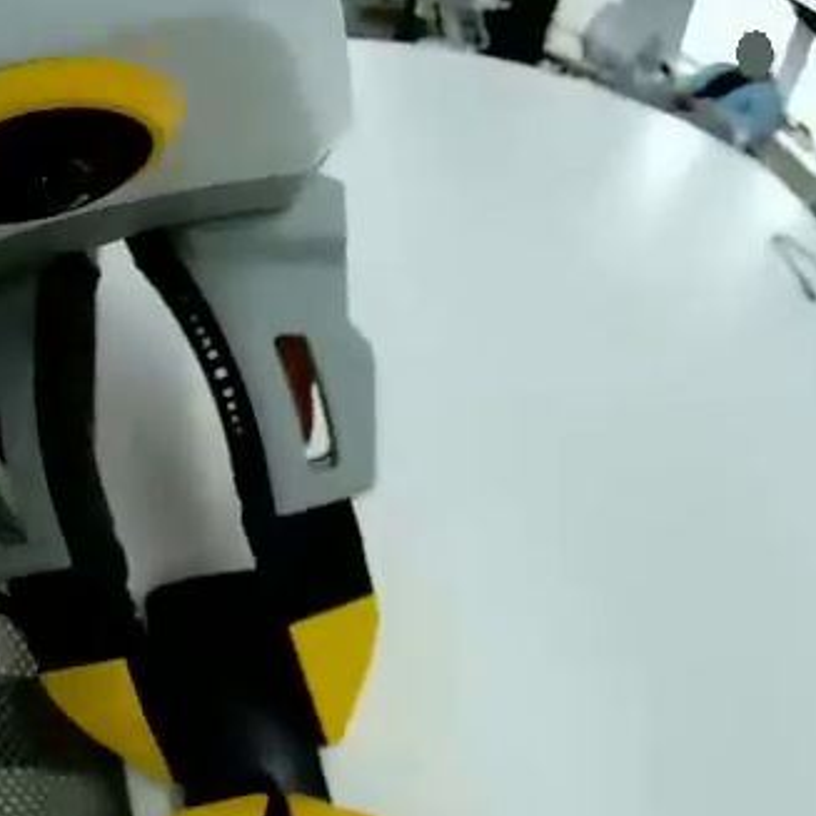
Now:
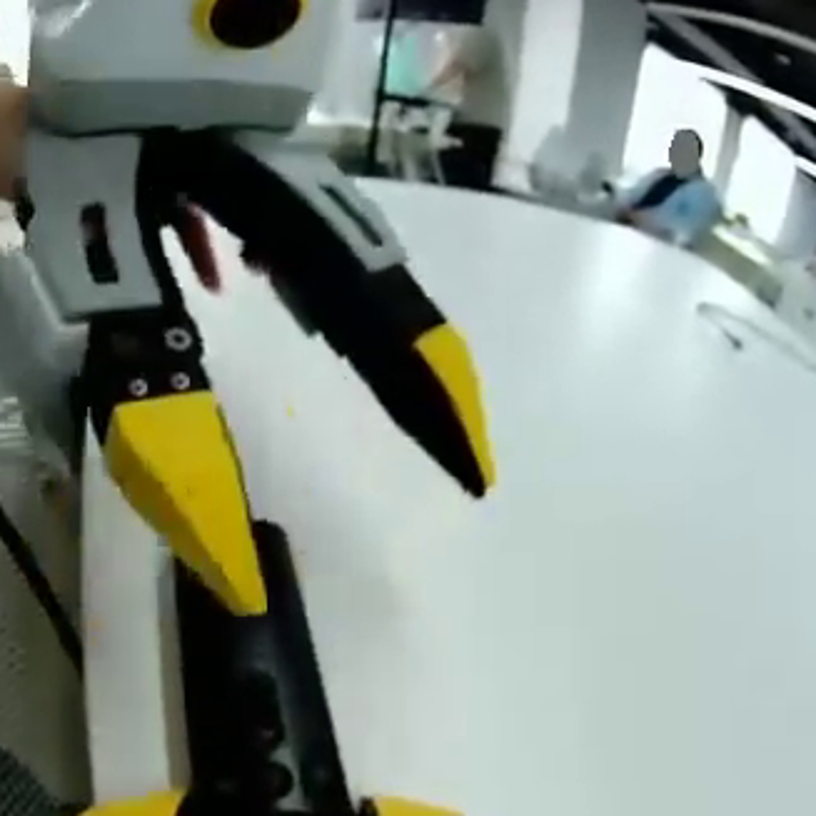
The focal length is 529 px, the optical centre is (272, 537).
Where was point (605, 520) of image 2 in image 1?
[663, 530]
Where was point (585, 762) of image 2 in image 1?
[593, 812]
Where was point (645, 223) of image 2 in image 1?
[704, 113]
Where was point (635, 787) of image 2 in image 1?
out of view
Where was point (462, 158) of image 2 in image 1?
[511, 18]
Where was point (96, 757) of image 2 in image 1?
[133, 807]
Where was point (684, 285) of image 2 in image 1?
[755, 206]
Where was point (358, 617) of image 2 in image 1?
[396, 656]
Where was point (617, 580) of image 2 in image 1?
[664, 608]
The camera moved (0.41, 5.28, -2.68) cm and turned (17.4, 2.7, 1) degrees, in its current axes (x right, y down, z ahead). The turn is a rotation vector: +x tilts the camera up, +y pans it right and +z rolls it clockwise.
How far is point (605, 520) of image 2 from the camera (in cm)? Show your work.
In image 1: (663, 530)
Lens distortion: too large to triangulate
Depth by eye: about 19.3 cm
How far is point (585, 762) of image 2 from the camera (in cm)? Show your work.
In image 1: (593, 812)
Lens distortion: too large to triangulate
Depth by eye: about 12.7 cm
